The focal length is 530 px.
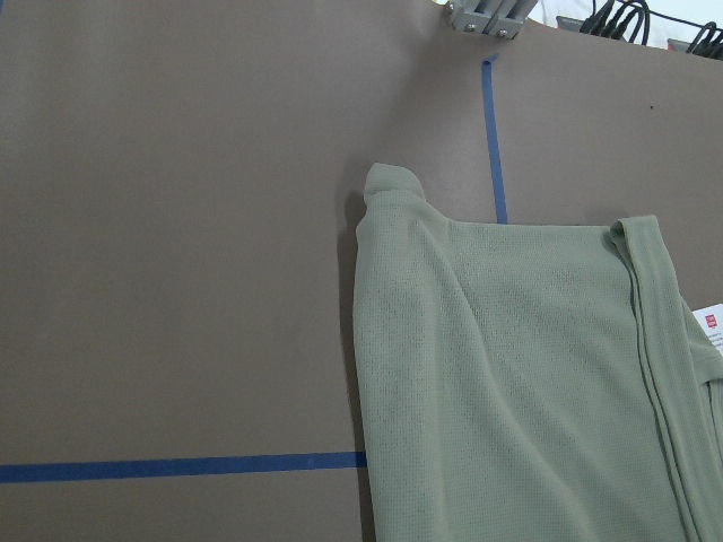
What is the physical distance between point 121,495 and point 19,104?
27.4 cm

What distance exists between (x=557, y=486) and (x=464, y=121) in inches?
11.97

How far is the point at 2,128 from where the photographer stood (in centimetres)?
35.8

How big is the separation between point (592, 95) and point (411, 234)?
259 millimetres

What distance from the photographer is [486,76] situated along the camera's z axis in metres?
0.484

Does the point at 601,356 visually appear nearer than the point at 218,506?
No

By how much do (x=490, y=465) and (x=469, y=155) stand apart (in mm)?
252

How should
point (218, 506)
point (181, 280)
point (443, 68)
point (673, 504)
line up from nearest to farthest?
point (218, 506) → point (181, 280) → point (673, 504) → point (443, 68)

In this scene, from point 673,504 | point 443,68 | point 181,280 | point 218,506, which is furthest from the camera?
point 443,68

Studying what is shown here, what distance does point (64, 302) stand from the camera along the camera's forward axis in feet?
1.103

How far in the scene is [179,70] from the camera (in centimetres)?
40.6

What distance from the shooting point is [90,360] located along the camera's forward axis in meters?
0.330

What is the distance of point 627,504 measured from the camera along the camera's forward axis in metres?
0.392

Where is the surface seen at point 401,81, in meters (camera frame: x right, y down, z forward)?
(0.034, -0.168, 0.458)

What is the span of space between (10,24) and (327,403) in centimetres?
35.9

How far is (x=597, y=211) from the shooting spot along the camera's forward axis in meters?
0.473

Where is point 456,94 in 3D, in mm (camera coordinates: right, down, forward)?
(85, -161, 470)

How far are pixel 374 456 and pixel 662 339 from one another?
0.877 ft

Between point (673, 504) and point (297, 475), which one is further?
point (673, 504)

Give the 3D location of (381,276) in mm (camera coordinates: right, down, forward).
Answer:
(14, 2, 394)

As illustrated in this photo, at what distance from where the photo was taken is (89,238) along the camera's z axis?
0.352 metres

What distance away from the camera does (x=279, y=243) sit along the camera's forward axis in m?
0.386

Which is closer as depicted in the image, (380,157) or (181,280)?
(181,280)
